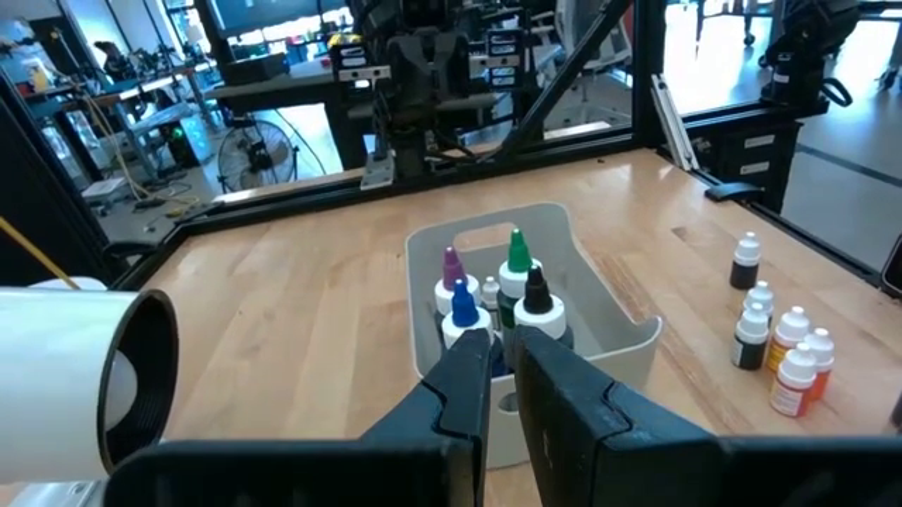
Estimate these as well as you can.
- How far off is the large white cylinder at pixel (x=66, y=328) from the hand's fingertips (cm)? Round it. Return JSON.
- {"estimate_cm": 24}
